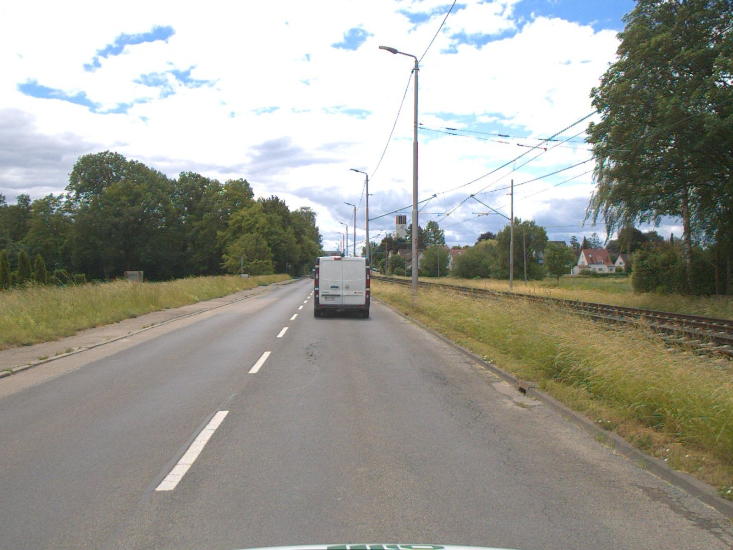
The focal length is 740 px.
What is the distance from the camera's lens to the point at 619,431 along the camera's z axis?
23.4ft

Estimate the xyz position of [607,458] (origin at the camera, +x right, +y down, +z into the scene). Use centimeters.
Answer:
(203, 148, 631)

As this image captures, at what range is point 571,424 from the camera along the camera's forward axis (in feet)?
25.1

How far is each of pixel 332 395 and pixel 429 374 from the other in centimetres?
254

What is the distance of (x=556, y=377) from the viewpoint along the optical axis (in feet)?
34.1

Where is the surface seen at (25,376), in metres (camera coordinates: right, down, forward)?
(-5.24, 1.48, 11.23)

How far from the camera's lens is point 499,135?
26928mm

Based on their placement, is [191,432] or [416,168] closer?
[191,432]

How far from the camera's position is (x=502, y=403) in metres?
8.89

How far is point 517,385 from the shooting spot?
10.3m

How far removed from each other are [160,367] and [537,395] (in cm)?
606

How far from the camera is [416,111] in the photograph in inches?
1052

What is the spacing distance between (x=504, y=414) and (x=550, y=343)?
2302 mm

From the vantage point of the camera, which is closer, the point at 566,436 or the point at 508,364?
the point at 566,436

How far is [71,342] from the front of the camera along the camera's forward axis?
16471mm

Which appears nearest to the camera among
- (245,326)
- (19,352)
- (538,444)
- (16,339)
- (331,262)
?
(538,444)

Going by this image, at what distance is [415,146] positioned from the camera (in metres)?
26.7

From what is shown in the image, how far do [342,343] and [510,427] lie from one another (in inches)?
334

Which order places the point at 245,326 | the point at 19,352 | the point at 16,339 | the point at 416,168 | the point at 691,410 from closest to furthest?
the point at 691,410, the point at 19,352, the point at 16,339, the point at 245,326, the point at 416,168

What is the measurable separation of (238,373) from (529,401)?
4410 mm

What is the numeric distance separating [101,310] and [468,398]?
15738 mm

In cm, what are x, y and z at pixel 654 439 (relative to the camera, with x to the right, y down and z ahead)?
(250, 136, 651)

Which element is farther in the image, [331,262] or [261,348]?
[331,262]
